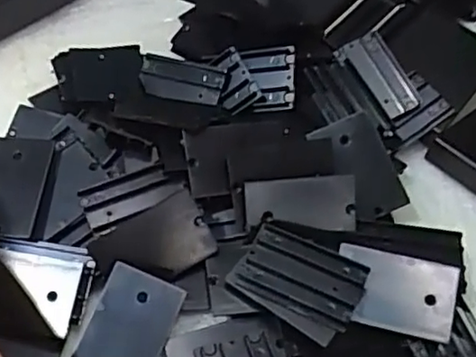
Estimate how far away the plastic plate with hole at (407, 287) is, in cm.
29.6
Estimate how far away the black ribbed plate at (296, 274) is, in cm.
29.4
